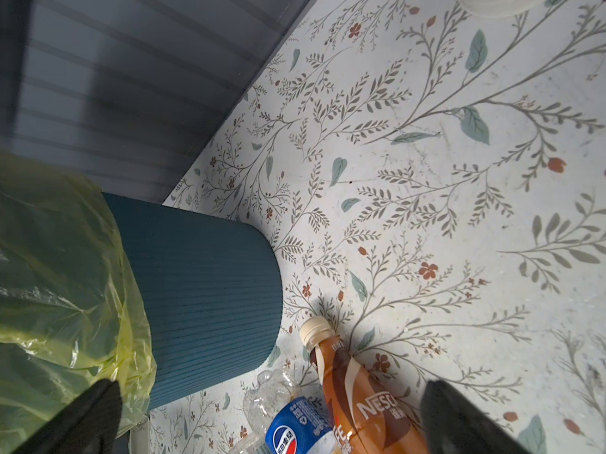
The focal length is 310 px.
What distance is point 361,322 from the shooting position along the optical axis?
1.024 ft

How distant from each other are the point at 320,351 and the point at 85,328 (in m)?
0.195

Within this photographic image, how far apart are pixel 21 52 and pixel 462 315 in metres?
0.550

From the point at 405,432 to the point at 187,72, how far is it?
0.488 meters

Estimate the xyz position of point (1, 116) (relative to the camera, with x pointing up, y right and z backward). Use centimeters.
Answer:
(15.0, -43.8, -40.4)

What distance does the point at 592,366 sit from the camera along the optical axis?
20.5 centimetres

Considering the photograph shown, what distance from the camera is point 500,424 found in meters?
0.233

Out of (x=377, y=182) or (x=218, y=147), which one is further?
(x=218, y=147)

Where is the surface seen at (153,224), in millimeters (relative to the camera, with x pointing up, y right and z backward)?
(2, -147, -289)

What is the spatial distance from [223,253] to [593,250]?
0.962 feet

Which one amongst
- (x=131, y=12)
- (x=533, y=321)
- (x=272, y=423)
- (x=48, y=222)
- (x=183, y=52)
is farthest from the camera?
(x=183, y=52)

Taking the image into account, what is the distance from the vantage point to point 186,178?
59.9 centimetres

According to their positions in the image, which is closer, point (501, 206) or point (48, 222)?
point (48, 222)

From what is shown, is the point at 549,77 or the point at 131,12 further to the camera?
the point at 131,12

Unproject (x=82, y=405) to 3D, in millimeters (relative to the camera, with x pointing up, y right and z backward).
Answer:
(-43, -57, -75)

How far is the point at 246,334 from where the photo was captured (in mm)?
345

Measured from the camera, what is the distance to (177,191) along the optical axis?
0.620 m

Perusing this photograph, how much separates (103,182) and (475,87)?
2.080 ft

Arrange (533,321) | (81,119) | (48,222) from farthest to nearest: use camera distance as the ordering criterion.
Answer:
(81,119) > (533,321) > (48,222)

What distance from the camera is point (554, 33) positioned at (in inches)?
8.96

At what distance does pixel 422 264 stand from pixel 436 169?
0.076 metres

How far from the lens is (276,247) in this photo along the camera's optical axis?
15.89 inches

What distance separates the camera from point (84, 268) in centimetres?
20.7
